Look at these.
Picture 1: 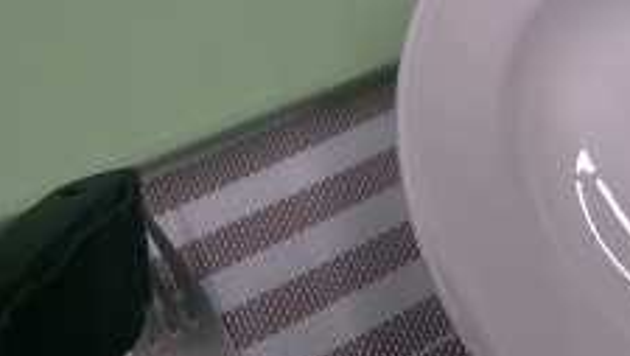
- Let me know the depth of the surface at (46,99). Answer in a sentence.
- Relative to the camera, the surface at (46,99) sits at a depth of 19.0 centimeters.
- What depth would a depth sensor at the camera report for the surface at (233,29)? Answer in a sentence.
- The distance from the camera to the surface at (233,29) is 20.1 centimeters.
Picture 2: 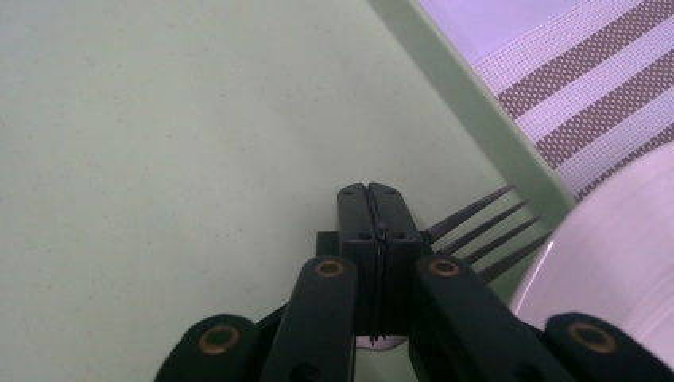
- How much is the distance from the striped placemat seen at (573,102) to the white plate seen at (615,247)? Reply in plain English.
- Straight-line distance, the striped placemat seen at (573,102) to the white plate seen at (615,247): 6.9 centimeters.
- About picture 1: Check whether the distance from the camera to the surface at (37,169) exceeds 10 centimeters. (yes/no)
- Yes.
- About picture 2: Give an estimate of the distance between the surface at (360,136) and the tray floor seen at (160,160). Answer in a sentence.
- Taking depth into account, the surface at (360,136) and the tray floor seen at (160,160) are 7.0 centimeters apart.
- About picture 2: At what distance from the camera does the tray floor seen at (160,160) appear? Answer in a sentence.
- The distance from the camera to the tray floor seen at (160,160) is 11.9 centimeters.
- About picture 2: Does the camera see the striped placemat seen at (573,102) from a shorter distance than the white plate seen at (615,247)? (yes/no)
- No.
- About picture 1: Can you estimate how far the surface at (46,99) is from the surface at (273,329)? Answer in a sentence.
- From the surface at (273,329) to the surface at (46,99) it is 9.8 centimeters.
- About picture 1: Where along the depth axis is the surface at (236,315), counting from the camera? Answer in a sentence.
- Measured from the camera, the surface at (236,315) is 17.2 centimeters away.
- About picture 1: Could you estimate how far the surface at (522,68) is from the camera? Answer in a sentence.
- The surface at (522,68) has a depth from the camera of 17.7 centimeters.
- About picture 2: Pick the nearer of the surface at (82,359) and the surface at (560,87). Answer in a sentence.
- Between the surface at (82,359) and the surface at (560,87), the one that comes first in depth is the surface at (82,359).
